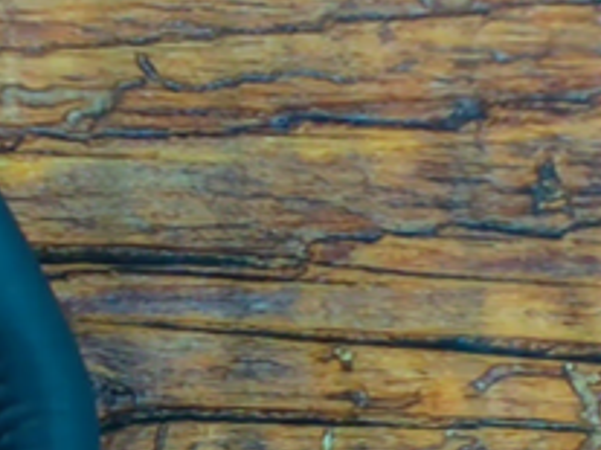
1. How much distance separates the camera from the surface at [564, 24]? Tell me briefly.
The estimated depth of the surface at [564, 24] from the camera is 46 centimeters.
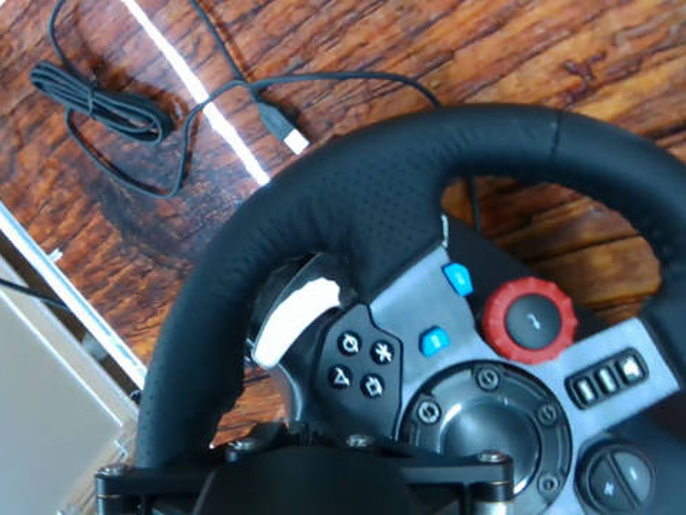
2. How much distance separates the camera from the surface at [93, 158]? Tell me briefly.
The estimated depth of the surface at [93, 158] from the camera is 48 centimeters.
